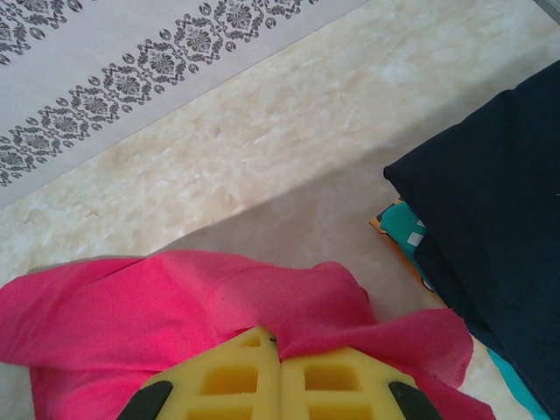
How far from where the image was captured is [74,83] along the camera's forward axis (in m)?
0.45

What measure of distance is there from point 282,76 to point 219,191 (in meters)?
0.17

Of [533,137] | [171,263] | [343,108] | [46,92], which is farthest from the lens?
[46,92]

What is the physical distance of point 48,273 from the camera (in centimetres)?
46.7

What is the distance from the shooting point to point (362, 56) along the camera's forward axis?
1.322 ft

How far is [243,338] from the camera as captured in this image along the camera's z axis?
8.2 cm

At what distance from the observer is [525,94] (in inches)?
8.77

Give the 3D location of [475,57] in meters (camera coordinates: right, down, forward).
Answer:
(0.196, -0.157, 0.342)

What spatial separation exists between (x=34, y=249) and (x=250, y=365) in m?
0.60

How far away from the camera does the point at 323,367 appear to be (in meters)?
0.07

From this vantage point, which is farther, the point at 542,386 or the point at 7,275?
the point at 7,275

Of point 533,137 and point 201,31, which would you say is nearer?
point 533,137

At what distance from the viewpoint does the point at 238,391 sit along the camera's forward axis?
2.86 inches

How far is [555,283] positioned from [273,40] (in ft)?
1.35

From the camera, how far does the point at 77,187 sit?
0.55 meters

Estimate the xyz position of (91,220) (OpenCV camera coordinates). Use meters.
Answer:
(-0.276, 0.011, 0.499)

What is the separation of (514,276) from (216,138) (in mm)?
363

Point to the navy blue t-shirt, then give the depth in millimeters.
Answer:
[499, 201], 215 millimeters
